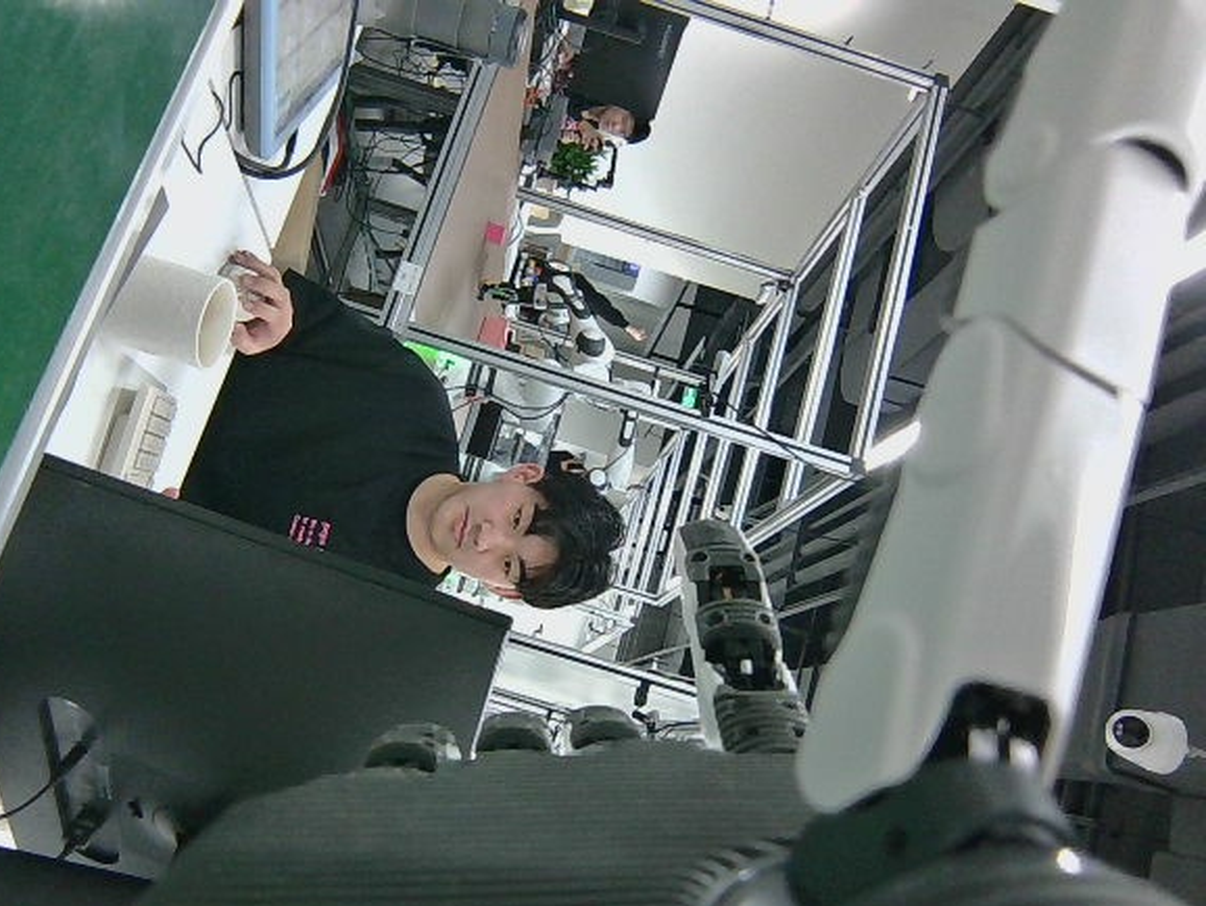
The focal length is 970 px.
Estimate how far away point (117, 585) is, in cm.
52.6
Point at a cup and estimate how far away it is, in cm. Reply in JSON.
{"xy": [174, 312], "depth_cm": 80.8}
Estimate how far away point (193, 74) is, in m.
0.260
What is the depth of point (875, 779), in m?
0.087
